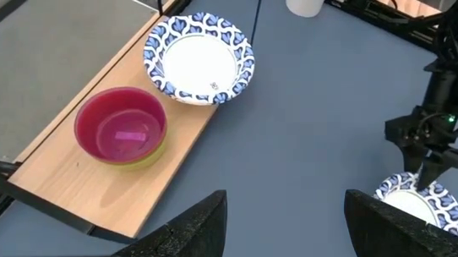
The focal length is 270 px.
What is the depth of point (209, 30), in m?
0.50
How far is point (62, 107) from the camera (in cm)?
127.8
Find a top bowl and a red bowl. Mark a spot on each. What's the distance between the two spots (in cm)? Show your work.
Top bowl: pixel (198, 54), depth ≈ 50.8 cm
Red bowl: pixel (121, 123), depth ≈ 40.9 cm
Offset across the image ≈ 16.7 cm
Depth offset = 50.8 − 40.9 = 9.9 cm
Distance = √(offset across the image² + depth offset²) = √(16.7² + 9.9²) = 19.4 cm
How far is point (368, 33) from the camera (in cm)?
73.4
